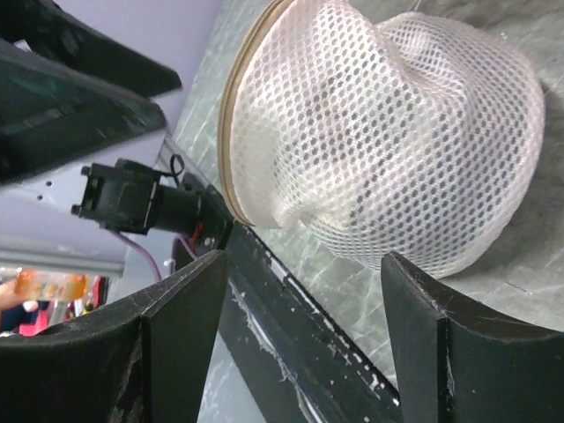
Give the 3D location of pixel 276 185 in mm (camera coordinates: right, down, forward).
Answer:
(-3, -14, 205)

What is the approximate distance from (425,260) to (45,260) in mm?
759

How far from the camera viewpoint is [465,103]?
0.550ft

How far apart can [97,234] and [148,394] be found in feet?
2.596

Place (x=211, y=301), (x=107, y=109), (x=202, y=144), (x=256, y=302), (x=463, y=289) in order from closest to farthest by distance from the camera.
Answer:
(x=211, y=301) < (x=107, y=109) < (x=463, y=289) < (x=256, y=302) < (x=202, y=144)

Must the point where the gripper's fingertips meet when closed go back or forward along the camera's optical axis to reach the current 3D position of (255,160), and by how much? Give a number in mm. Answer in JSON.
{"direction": "forward", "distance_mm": 50}

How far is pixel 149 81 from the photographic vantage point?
26.1 cm

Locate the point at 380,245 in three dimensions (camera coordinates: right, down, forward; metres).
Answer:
(0.051, 0.018, 0.195)

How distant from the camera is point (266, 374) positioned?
0.360 metres

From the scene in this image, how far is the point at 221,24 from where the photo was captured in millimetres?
690

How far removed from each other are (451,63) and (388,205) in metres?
0.078

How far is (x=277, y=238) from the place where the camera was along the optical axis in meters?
0.405

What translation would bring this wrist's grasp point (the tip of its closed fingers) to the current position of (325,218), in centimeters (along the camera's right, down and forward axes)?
(1.4, -1.4, 4.9)

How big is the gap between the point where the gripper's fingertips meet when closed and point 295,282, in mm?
220

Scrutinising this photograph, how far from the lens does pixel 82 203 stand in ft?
1.521

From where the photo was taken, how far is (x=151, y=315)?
0.086 meters

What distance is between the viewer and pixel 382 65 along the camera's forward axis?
171 millimetres

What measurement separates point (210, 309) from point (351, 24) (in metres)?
0.144

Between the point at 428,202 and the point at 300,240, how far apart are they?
7.98 inches

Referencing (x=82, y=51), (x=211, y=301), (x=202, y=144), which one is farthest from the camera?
(x=202, y=144)

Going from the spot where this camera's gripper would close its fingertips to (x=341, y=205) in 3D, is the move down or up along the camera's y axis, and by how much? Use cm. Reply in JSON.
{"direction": "up", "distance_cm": 2.1}

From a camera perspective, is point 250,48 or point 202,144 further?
point 202,144

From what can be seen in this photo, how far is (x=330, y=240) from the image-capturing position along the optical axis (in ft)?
0.693

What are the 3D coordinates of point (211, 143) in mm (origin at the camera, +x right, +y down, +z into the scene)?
(-107, -106, 605)

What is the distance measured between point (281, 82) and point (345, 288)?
0.604 ft

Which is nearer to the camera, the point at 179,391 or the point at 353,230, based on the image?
the point at 179,391

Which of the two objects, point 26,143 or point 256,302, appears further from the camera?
point 256,302
